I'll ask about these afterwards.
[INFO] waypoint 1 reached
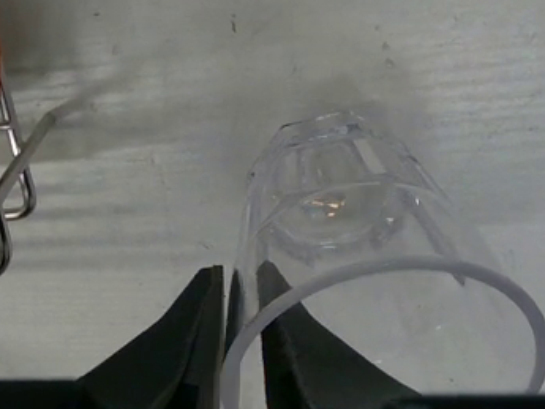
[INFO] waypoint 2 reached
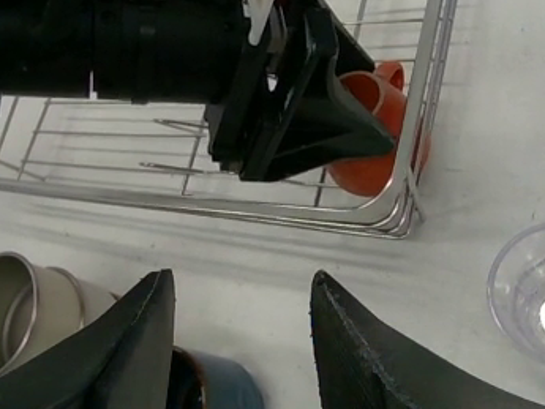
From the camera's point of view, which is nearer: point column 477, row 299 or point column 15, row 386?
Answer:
point column 15, row 386
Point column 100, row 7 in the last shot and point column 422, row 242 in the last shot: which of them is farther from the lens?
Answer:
point column 422, row 242 in the last shot
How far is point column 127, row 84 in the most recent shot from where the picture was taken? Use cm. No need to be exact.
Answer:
25 cm
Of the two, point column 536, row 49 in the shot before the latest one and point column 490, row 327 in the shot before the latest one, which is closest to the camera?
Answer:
point column 536, row 49 in the shot before the latest one
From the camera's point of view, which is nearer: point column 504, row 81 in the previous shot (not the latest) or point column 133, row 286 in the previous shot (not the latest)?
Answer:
point column 504, row 81 in the previous shot (not the latest)
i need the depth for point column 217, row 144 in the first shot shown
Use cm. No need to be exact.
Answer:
19 cm
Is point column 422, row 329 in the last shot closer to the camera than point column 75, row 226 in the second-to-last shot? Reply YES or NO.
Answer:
NO
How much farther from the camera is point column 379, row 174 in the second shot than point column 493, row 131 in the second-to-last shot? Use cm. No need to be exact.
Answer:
15 cm
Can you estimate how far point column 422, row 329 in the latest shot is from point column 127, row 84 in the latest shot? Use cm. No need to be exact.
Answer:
22 cm
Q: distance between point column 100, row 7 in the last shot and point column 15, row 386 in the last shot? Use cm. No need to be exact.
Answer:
19 cm
